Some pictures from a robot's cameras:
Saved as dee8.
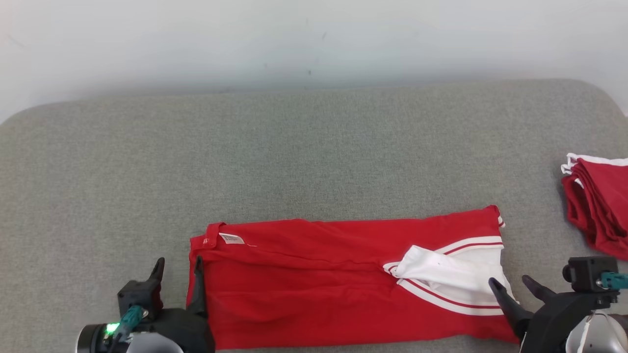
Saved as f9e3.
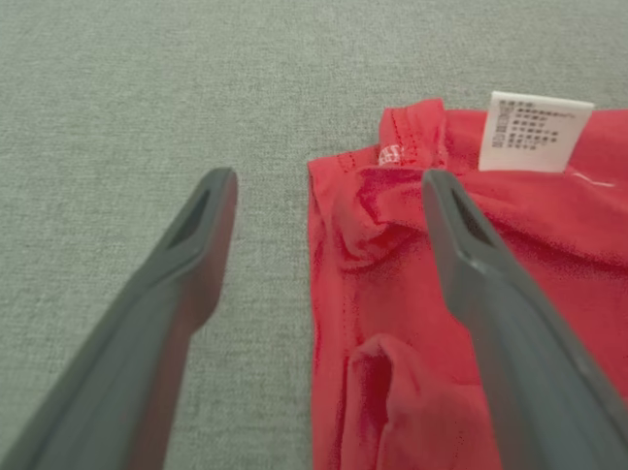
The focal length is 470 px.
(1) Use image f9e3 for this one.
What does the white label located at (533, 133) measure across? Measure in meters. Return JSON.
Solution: {"estimate_m": 0.029}
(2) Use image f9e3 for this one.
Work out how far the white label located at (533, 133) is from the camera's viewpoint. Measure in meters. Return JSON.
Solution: {"estimate_m": 0.140}
